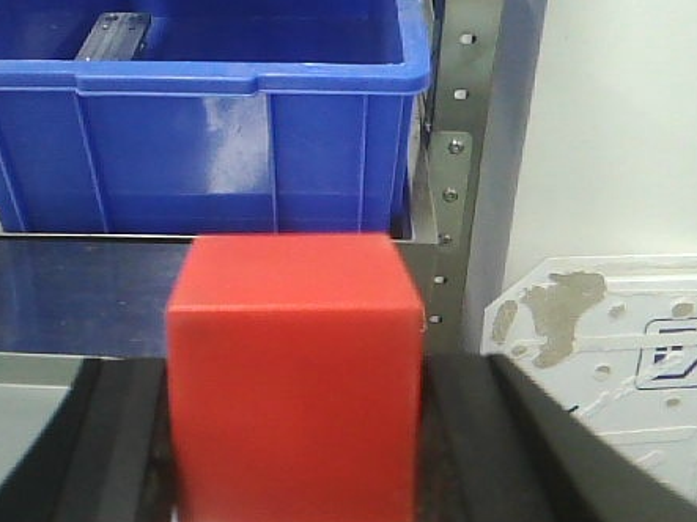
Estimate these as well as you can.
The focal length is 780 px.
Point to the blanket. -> Not in view.
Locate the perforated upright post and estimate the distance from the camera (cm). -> (x=466, y=84), 67 cm
